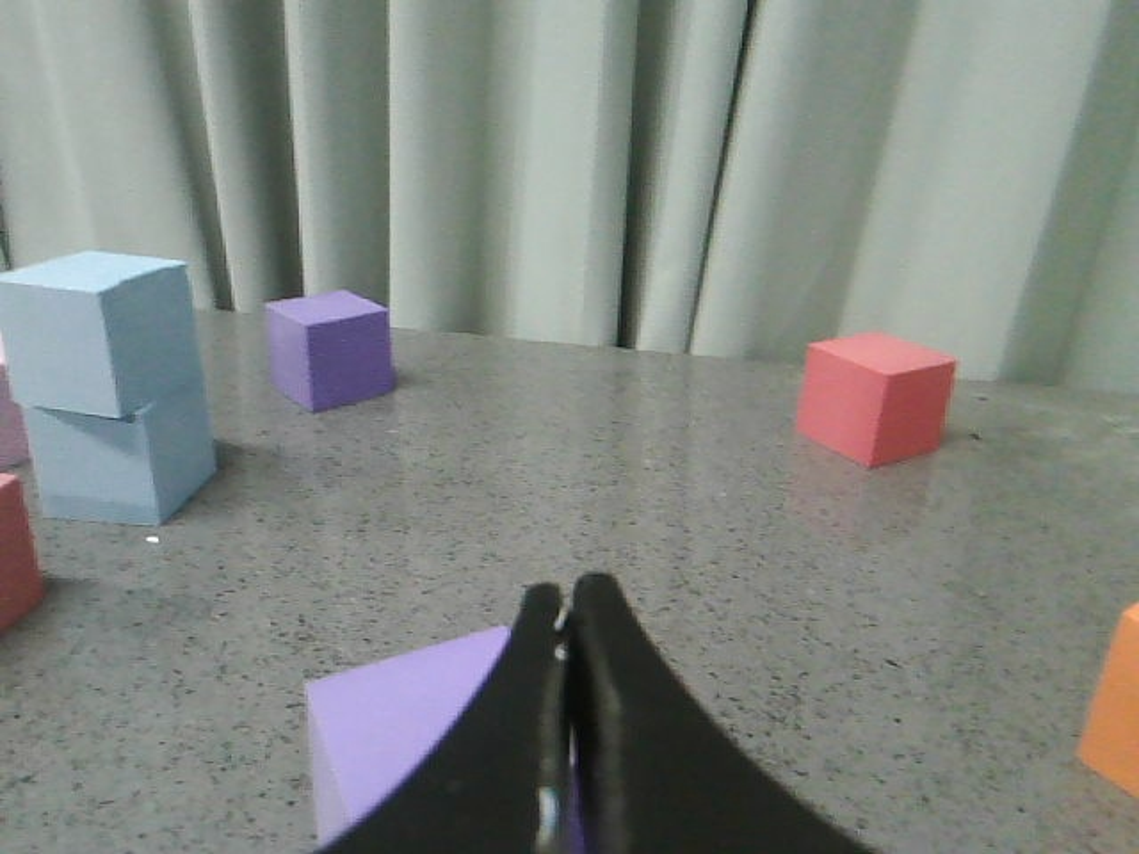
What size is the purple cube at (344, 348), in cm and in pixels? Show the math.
Real size ≈ 8.1 cm
Edge pixels: (269, 356), (389, 344)
Apparent size = sqrt((389 - 269)^2 + (356 - 344)^2) = 121 px
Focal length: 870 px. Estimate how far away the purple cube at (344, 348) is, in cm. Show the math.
Distance from the camera = focal length * real size / apparent size = 870 * 8.1 / 121 = 58.2 cm
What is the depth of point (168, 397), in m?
0.433
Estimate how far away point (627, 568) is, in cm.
41.1
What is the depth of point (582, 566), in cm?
41.2
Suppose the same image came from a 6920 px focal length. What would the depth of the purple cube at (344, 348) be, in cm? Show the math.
Distance from the camera = focal length * real size / apparent size = 6920 * 8.1 / 121 = 463.2 cm
